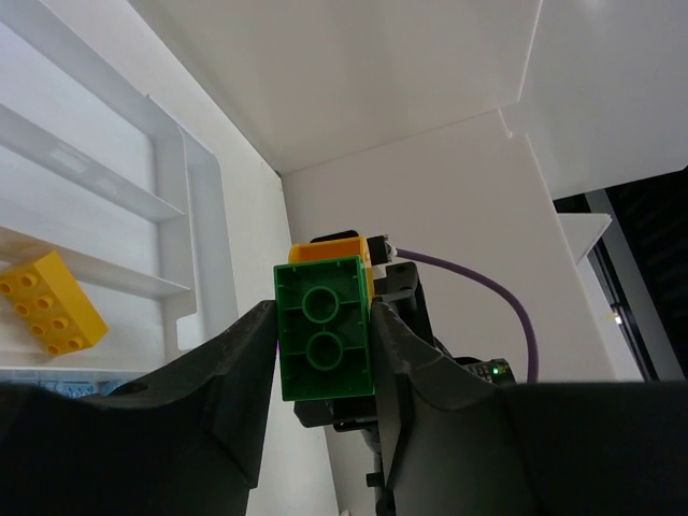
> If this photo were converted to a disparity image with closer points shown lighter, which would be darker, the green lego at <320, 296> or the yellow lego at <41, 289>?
the yellow lego
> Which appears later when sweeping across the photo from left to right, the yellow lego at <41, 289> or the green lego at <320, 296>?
the green lego
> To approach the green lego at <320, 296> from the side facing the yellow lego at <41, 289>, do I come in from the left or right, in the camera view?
left
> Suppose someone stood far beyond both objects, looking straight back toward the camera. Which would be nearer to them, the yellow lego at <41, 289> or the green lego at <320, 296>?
the yellow lego
